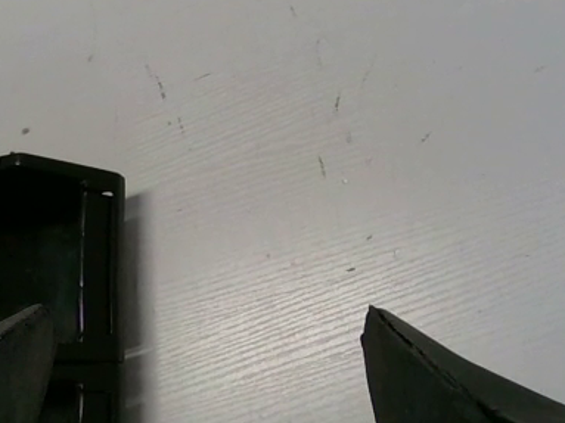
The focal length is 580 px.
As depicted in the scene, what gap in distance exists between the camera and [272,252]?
0.357m

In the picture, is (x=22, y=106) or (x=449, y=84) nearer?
(x=449, y=84)

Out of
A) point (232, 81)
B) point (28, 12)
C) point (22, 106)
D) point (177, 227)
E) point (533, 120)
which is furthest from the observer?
point (28, 12)

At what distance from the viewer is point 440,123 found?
1.188 feet

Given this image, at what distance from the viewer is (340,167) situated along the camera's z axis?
366 mm

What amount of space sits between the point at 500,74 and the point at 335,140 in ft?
0.343

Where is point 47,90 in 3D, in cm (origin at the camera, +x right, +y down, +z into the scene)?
(-18.0, -9.3, 43.6)

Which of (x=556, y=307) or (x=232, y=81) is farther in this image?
(x=232, y=81)

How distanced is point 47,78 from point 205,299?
22.3 cm

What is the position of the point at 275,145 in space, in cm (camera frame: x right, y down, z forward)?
(-0.6, -4.2, 38.0)

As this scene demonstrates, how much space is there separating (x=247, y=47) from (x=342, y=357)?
0.221 meters

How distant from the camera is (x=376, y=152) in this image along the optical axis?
0.364 meters

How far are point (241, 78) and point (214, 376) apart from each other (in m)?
0.200

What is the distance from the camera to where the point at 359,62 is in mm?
387

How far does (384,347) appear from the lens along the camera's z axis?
0.426 ft

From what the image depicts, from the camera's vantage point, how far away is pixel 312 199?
36.3 cm

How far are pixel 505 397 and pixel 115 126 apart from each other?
1.212ft

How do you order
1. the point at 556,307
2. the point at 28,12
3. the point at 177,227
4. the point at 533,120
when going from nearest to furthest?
1. the point at 556,307
2. the point at 533,120
3. the point at 177,227
4. the point at 28,12

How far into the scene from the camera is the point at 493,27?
375 mm

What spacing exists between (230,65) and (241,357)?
200 millimetres

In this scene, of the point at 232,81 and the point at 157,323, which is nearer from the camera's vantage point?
the point at 157,323

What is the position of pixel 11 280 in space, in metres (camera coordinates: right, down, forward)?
(-0.192, 0.049, 0.390)

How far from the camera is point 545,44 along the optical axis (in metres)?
0.364
